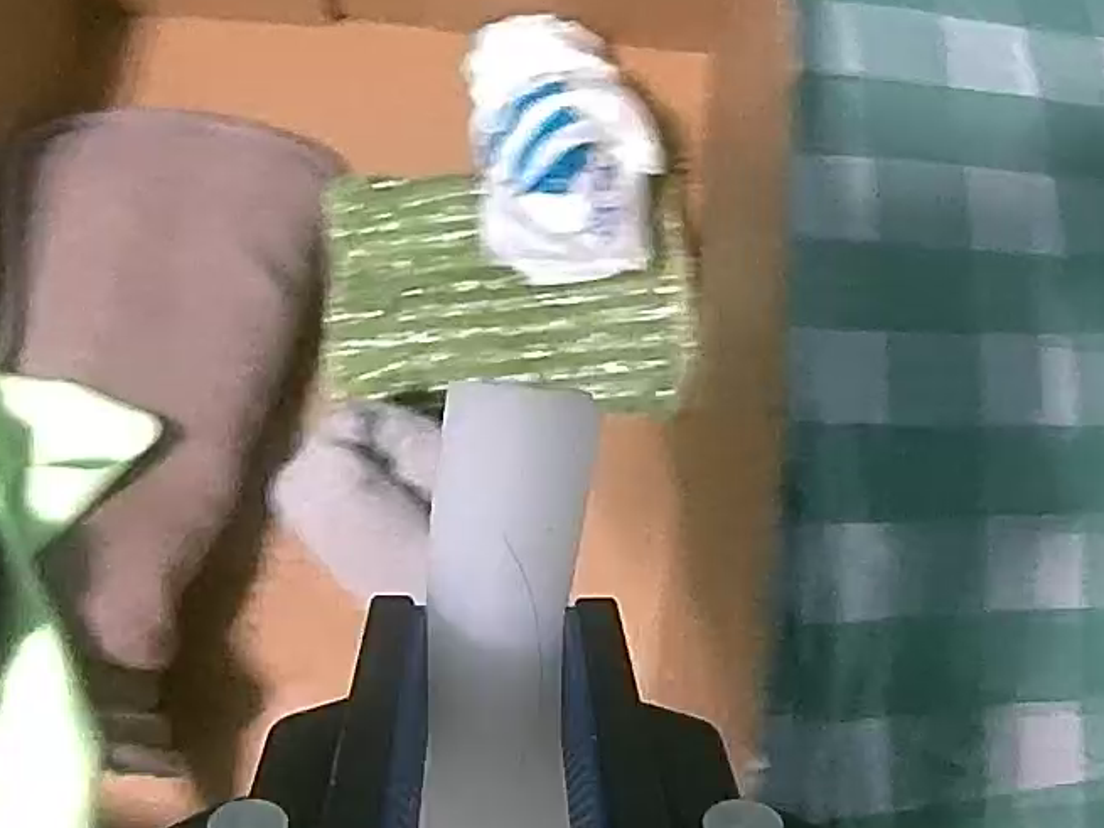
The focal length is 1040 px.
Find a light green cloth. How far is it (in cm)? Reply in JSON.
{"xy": [19, 473], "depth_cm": 24.8}
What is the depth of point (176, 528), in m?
0.259
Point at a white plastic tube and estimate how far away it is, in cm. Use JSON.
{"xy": [503, 624], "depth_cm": 12.1}
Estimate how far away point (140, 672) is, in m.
0.253
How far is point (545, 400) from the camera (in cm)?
12.3
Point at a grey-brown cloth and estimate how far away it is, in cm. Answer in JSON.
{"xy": [154, 304], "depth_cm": 28.1}
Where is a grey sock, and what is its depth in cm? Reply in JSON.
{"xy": [356, 489], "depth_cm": 25.5}
